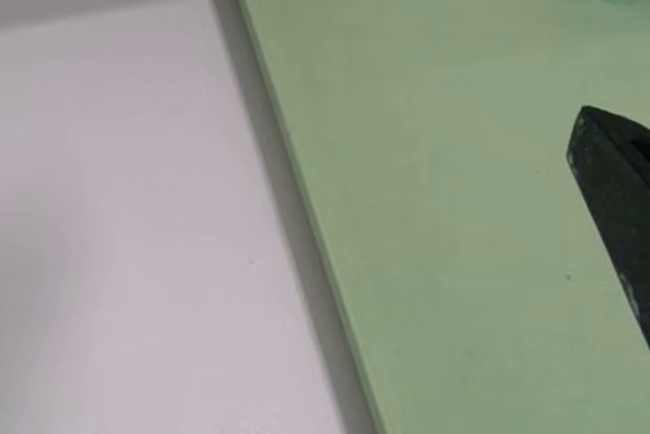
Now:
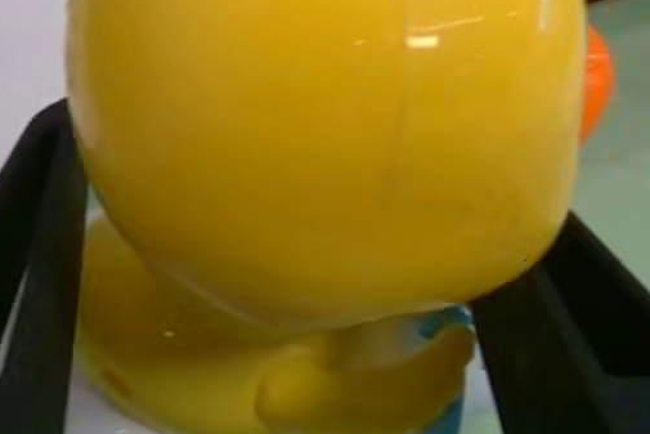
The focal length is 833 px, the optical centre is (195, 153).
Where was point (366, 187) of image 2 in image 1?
out of view
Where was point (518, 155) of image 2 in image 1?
out of view
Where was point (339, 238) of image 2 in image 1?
out of view
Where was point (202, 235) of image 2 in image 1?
out of view
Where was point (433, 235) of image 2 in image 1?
out of view
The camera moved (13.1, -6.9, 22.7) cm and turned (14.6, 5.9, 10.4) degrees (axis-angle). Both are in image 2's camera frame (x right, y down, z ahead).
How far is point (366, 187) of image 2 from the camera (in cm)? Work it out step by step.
Same point in image 1: out of view, so can't triangulate
Depth ≈ 7.4 cm
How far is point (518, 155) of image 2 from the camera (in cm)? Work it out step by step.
Same point in image 1: out of view, so can't triangulate
Depth ≈ 7.5 cm
